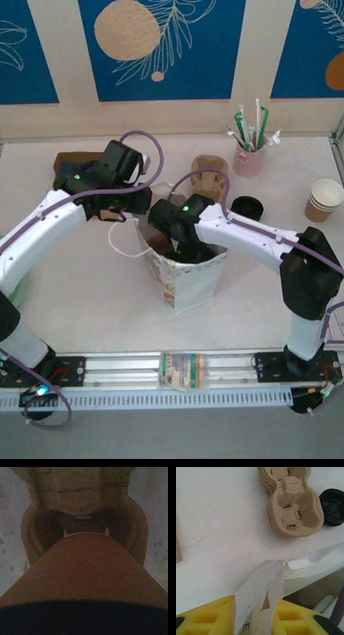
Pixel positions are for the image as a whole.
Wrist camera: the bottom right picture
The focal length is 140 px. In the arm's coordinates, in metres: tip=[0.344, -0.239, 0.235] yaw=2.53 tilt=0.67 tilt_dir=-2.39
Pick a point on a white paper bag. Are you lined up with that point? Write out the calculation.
White paper bag: pixel (316, 561)
Spot straight below the gripper: (232, 586)
Offset right in the picture ≈ 0.049 m
Offset up in the picture ≈ 0.027 m
Picture right, in the arm's axes = (cos(yaw), sin(yaw)) = (cos(2.53), sin(2.53)) = (-0.819, 0.574)
Picture up, in the arm's axes = (-sin(yaw), cos(yaw)) = (-0.574, -0.819)
Move = offset right × picture right + offset up × picture up = 0.049 × (-0.819, 0.574) + 0.027 × (-0.574, -0.819) = (-0.056, 0.006) m
Goal = tip + move = (0.344, -0.239) + (-0.056, 0.006) = (0.288, -0.233) m
Length of the move = √((-0.056)² + 0.006²) = 0.056 m
Lined up (within 0.02 m)? 0.056 ≥ 0.02, so no
